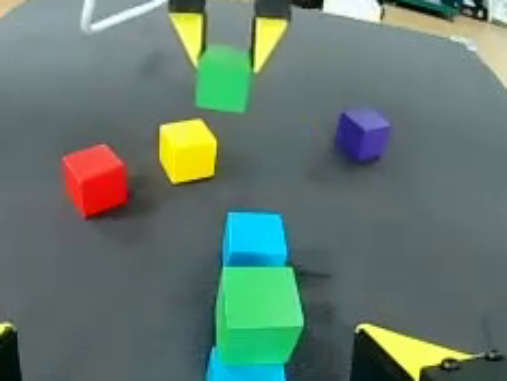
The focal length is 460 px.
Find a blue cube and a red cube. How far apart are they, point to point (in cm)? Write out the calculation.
Blue cube: at (254, 241), depth ≈ 23.7 cm
Red cube: at (97, 185), depth ≈ 27.5 cm
Offset across the image ≈ 9.5 cm
Depth offset = 27.5 - 23.7 = 3.8 cm
Straight-line distance = sqrt(offset across the image^2 + depth offset^2) = sqrt(9.5^2 + 3.8^2) = 10.2 cm
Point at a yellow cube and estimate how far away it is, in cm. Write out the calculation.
Pixel: (184, 143)
Opposite edges: (187, 121), (187, 180)
Size in the image = 180 - 121 = 59 px
Actual size ≈ 4.0 cm
Depth = focal length * actual size / size in the image = 460 * 4.0 / 59 = 31.2 cm
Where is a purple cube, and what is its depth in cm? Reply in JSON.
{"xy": [366, 130], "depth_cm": 33.6}
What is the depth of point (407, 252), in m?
0.276
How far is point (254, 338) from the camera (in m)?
0.166
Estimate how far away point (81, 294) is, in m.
0.236
